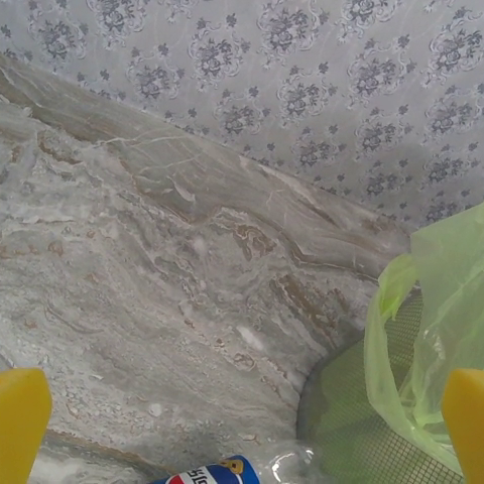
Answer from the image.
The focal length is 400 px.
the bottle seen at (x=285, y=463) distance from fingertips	29.3cm
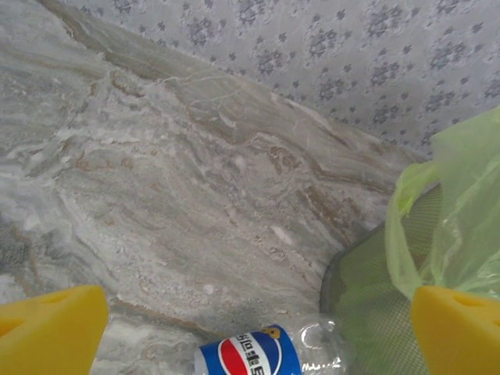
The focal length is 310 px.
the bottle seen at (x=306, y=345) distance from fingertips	24.2cm
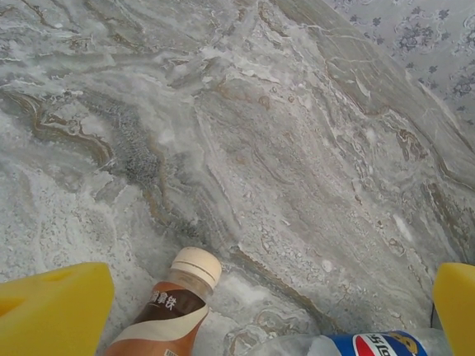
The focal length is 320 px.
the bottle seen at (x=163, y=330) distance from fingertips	11.6cm
